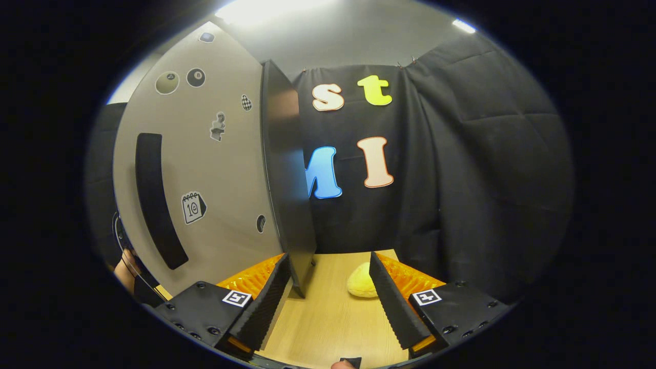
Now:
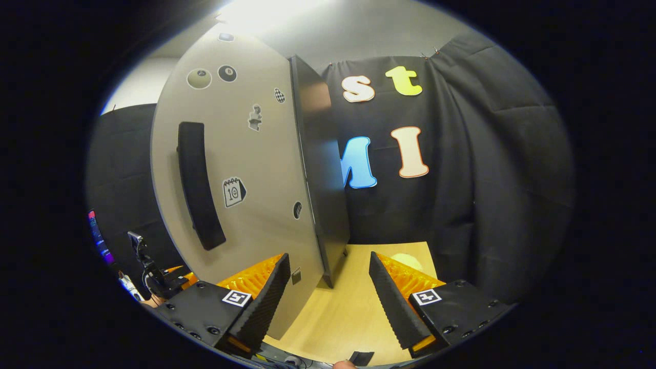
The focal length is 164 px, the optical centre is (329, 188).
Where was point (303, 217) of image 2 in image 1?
[267, 230]
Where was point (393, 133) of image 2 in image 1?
[359, 143]
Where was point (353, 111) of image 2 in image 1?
[320, 121]
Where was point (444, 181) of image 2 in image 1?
[409, 190]
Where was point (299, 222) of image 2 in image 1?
[262, 236]
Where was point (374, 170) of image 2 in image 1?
[339, 180]
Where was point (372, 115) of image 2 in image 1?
[339, 124]
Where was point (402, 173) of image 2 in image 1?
[366, 183]
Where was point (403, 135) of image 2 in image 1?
[368, 145]
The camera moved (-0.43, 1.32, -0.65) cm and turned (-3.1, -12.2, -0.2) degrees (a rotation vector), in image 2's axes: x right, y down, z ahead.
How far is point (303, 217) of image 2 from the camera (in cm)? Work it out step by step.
In image 1: (267, 230)
Lens distortion: too large to triangulate
Depth by eye ≈ 41.9 cm
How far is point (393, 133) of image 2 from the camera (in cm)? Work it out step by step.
In image 1: (359, 143)
Lens distortion: too large to triangulate
Depth by eye ≈ 83.2 cm
